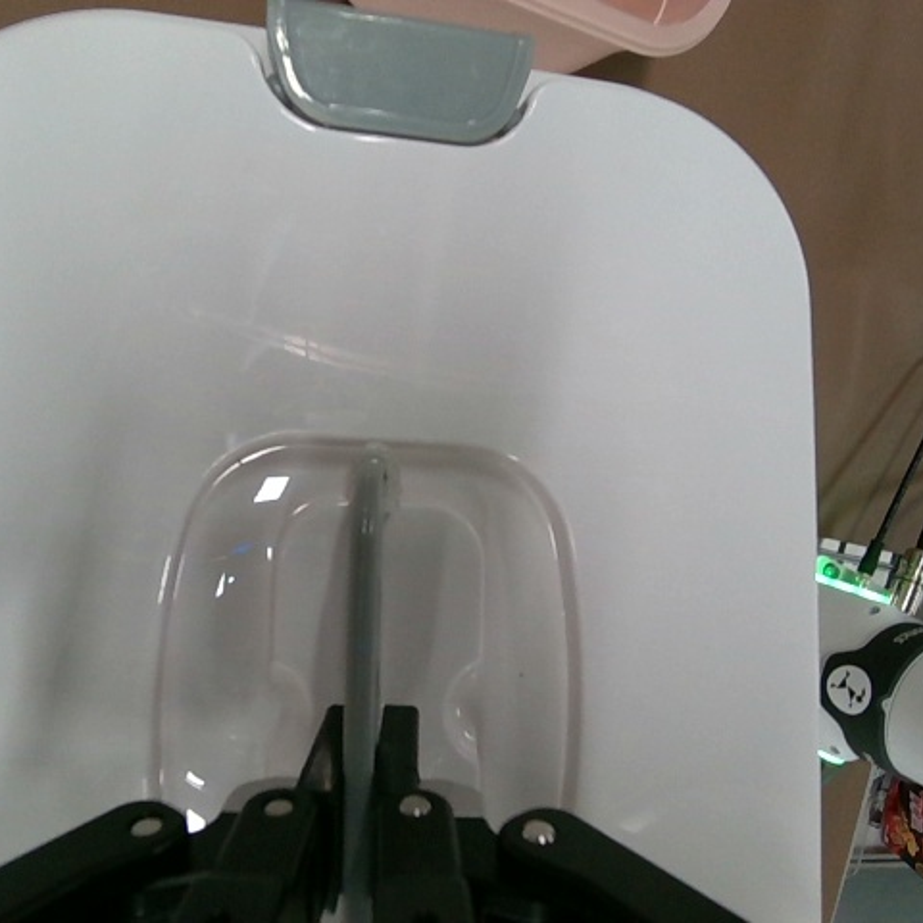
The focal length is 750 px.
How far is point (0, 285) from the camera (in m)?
0.160
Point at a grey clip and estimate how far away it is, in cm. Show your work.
Position in the image: (358, 72)
Edge pixels: (270, 55), (520, 97)
Size in the image = √((520 - 270)² + (97 - 55)²) = 254 px
Physical size ≈ 5.9 cm
Depth = focal length × physical size / size in the image = 750 × 5.9 / 254 = 17.4 cm
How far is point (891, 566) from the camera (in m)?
0.728
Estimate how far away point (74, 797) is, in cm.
16.7
